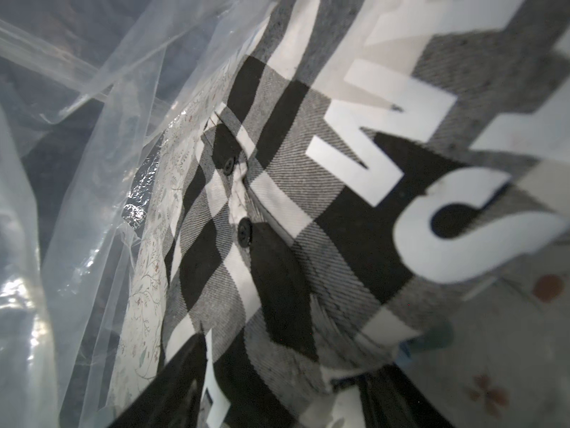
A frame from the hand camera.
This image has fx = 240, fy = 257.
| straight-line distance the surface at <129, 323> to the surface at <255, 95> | 19 inches |
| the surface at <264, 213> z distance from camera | 4 inches |
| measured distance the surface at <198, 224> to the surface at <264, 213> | 3 inches |
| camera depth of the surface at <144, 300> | 16 inches |
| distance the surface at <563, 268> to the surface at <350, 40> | 4 inches |
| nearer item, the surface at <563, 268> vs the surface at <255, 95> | The surface at <563, 268> |
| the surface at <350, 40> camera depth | 3 inches |
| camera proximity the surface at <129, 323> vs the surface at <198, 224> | The surface at <198, 224> |
